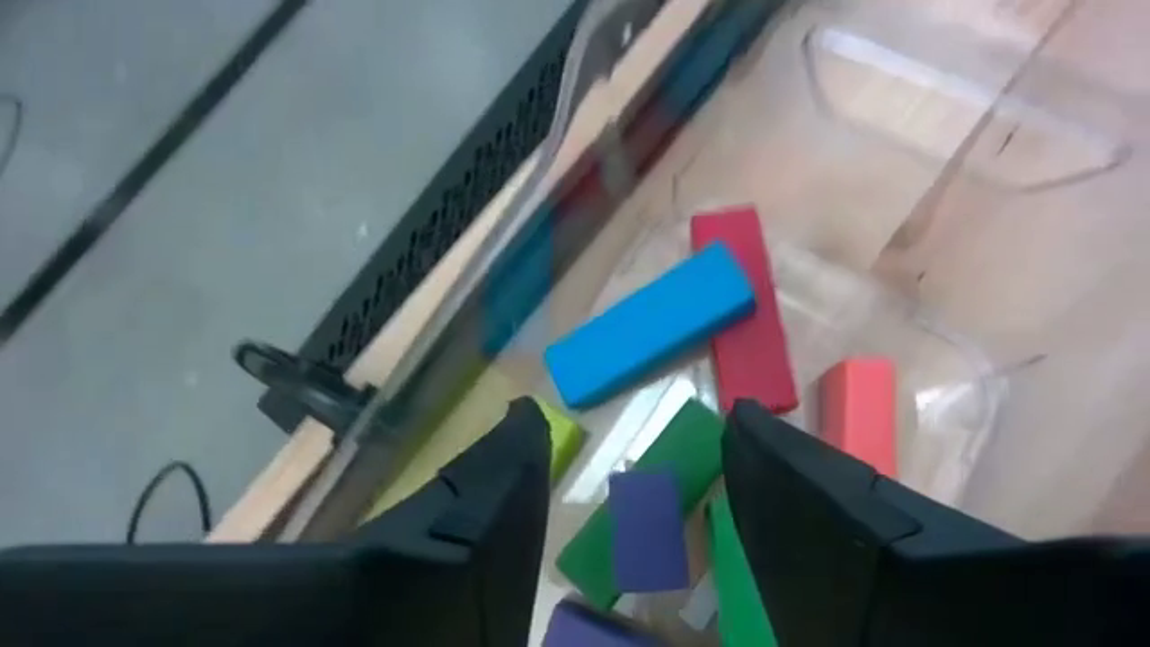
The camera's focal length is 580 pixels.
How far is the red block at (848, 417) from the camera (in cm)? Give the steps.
Real size ≈ 2.2 cm
Opposite edges: (820, 417), (895, 417)
Size in pixels = 895 - 820 = 75 px
Distance from the camera = focal length · real size / size in pixels = 580 · 2.2 / 75 = 17.0 cm
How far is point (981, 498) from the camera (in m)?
0.194
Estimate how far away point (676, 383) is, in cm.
21.5
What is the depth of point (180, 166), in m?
1.413
